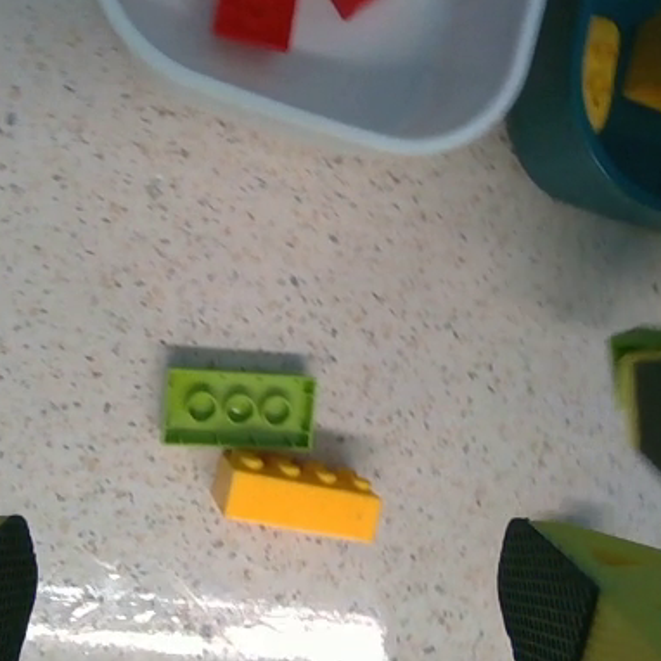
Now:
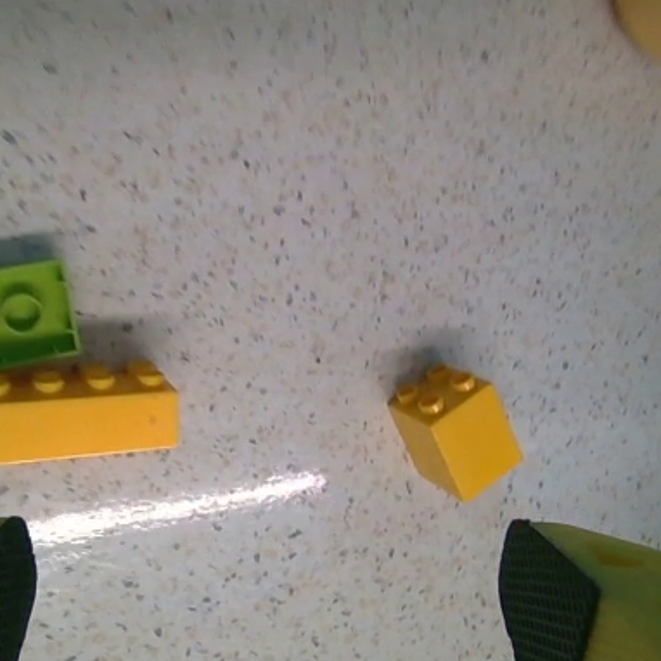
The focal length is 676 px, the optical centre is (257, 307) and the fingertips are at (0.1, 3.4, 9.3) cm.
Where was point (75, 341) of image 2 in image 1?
[308, 441]
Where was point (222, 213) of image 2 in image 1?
[429, 368]
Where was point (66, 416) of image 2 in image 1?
[299, 496]
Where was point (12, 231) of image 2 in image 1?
[279, 348]
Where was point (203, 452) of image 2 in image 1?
[372, 555]
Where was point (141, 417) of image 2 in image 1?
[351, 512]
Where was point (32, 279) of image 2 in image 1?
[288, 387]
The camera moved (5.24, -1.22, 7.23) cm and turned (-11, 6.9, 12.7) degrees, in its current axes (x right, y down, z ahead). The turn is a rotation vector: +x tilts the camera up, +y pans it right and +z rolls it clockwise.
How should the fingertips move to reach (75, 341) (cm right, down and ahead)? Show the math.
In image 1: (308, 441)
Lens distortion: small
Corrected for the turn = (308, 441) rotated by (11, -6.9, -12.7) degrees = (240, 305)
Shift in x = 240 - 75 = 165 px
Pixels from centre = 240 - 257 = -17 px
Depth = (focal length * move right - pixels from centre * move ahead) / shift = (676 * 5.24 - (-17) * 7.23) / 165 = (3542.24 - (-122.91)) / 165 = 3665.15 / 165 = 22.2 cm
Right of the camera = (x - centre x) * depth / focal length = (75 - 257) * 22.2 / 676 = -6.0 cm
Down from the camera = (y - centre y) * depth / focal length = (341 - 307) * 22.2 / 676 = 1.1 cm
From the fingertips = (right, down, depth) - fingertips = (-6.0, 1.1, 22.2) - (0.1, 3.4, 9.3) = (-6.1, -2.3, 12.9) cm
Between the fingers? no
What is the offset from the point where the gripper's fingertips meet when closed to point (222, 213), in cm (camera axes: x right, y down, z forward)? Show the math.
In image 1: (429, 368)
Lens distortion: small
Corrected for the turn = (429, 368) rotated by (11, -6.9, -12.7) degrees = (340, 209)
Shift in x = 340 - 222 = 118 px
Pixels from centre = 340 - 257 = 83 px
Depth = (focal length * move right - pixels from centre * move ahead) / shift = (676 * 5.24 - 83 * 7.23) / 118 = (3542.24 - 600.09) / 118 = 2942.15 / 118 = 24.9 cm
Right of the camera = (x - centre x) * depth / focal length = (222 - 257) * 24.9 / 676 = -1.3 cm
Down from the camera = (y - centre y) * depth / focal length = (213 - 307) * 24.9 / 676 = -3.5 cm
From the fingertips = (right, down, depth) - fingertips = (-1.3, -3.5, 24.9) - (0.1, 3.4, 9.3) = (-1.4, -6.9, 15.6) cm
Between the fingers? no
